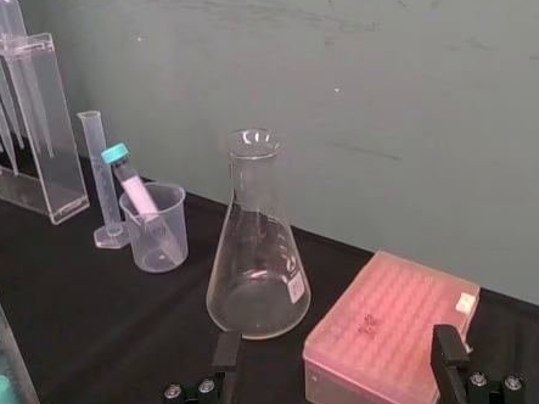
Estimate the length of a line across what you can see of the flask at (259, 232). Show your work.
Actual span ~ 16.0 cm
Edges: (259, 129), (259, 338)
Span in pixels = 338 - 129 = 209 px
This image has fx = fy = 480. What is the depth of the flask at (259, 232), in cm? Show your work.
Distance = focal length * actual span / span in pixels = 480 * 16.0 / 209 = 36.7 cm
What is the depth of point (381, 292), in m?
0.34
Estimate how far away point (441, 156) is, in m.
0.68
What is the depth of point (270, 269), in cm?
35.7
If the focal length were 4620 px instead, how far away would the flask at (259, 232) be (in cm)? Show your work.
Distance = focal length * actual span / span in pixels = 4620 * 16.0 / 209 = 353.7 cm
